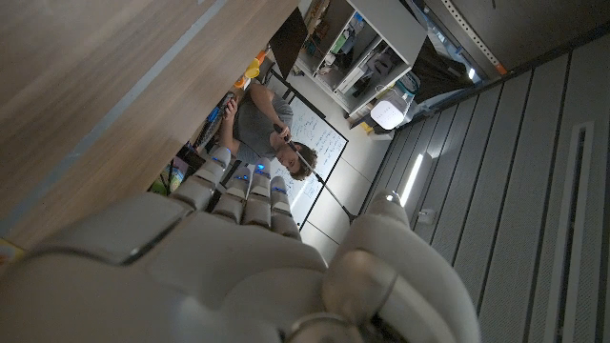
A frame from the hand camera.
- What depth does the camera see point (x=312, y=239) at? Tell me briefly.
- The estimated depth of point (x=312, y=239) from the camera is 2656 millimetres.
